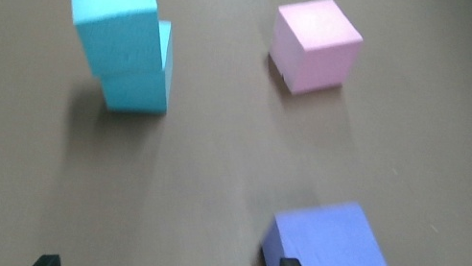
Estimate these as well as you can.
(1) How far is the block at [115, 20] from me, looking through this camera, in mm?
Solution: From where the picture was taken, the block at [115, 20] is about 268 mm away.
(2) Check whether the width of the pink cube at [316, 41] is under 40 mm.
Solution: no
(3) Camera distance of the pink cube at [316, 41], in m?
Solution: Relative to the camera, the pink cube at [316, 41] sits at a depth of 0.339 m.
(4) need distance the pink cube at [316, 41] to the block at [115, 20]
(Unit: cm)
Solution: distance from the pink cube at [316, 41] to the block at [115, 20] is roughly 18.2 cm
